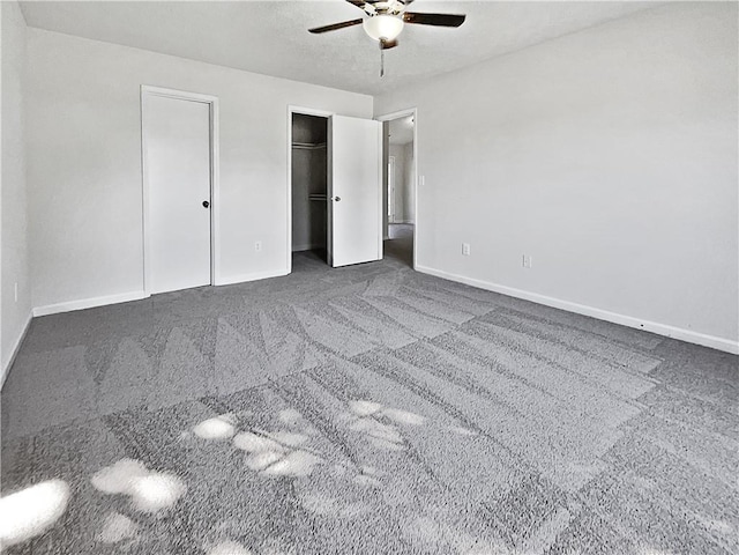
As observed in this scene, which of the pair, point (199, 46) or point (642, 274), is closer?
point (642, 274)

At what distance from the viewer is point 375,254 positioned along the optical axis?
21.0 ft

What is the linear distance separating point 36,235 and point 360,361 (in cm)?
310

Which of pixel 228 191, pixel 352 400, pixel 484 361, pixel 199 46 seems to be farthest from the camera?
pixel 228 191

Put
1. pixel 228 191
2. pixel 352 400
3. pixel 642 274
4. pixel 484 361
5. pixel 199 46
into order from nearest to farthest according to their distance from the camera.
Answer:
pixel 352 400, pixel 484 361, pixel 642 274, pixel 199 46, pixel 228 191

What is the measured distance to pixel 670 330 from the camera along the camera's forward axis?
3258 millimetres

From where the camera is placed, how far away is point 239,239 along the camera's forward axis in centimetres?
504

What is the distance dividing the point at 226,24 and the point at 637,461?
4010mm

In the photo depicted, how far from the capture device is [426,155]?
5.30 metres

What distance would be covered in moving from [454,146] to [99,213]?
374 centimetres

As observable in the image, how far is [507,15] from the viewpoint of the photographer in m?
3.30

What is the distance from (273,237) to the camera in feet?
17.5

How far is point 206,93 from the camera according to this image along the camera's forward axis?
180 inches

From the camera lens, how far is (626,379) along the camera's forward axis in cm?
253

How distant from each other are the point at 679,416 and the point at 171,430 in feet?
8.06

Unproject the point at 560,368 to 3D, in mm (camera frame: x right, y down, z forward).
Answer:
(1199, 569, 2680)

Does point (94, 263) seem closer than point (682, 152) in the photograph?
No

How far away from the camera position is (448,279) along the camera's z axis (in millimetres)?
5184

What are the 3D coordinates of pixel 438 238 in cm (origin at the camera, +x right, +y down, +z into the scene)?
(85, -48, 530)

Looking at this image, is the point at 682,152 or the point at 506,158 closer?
the point at 682,152

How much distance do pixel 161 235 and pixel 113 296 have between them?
0.77 metres

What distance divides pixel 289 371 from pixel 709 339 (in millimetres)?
2954

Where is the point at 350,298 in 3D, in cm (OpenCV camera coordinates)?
(-19, 22, 433)
